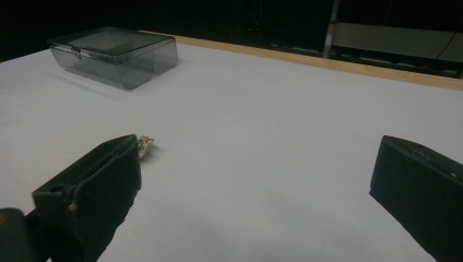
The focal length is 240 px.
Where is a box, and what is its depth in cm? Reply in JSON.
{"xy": [118, 57], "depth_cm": 32.4}
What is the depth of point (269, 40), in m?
1.948
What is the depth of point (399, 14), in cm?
156.5
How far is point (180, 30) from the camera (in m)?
1.487
